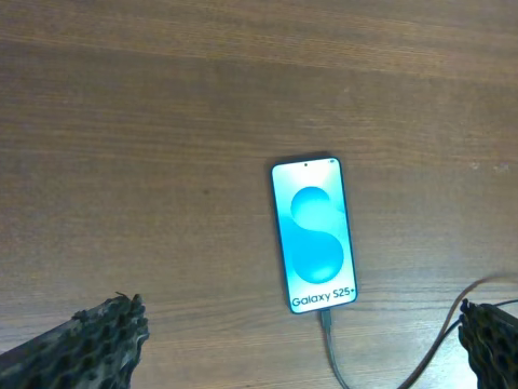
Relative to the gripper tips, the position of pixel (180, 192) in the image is higher.
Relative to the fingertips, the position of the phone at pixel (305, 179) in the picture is higher.
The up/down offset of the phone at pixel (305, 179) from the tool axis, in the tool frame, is 3 inches down.
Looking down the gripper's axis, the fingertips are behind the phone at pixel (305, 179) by 10 inches.
